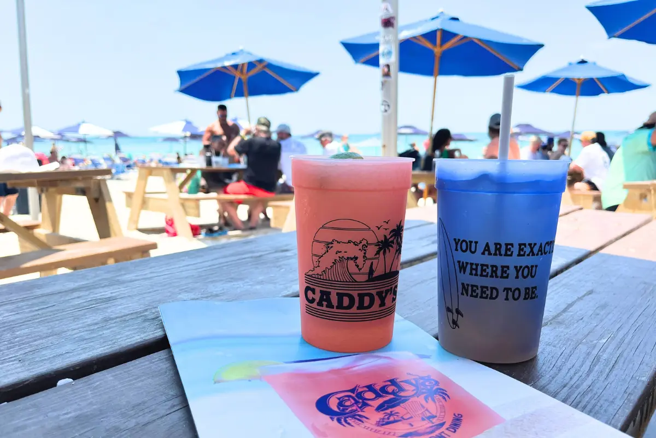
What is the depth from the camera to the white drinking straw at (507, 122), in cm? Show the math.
Edge pixels: (509, 74), (502, 160)
Real size across the line of sight ≈ 9.4 cm
Size in pixels = √((509 - 502)² + (160 - 74)²) = 86 px
Focal length ≈ 450 px
Distance = focal length · real size / size in pixels = 450 · 9.4 / 86 = 49.2 cm
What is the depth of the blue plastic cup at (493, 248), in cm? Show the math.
Edge pixels: (501, 160), (497, 364)
Real size across the line of sight ≈ 21.3 cm
Size in pixels = √((501 - 497)² + (364 - 160)²) = 204 px
Distance = focal length · real size / size in pixels = 450 · 21.3 / 204 = 47.0 cm
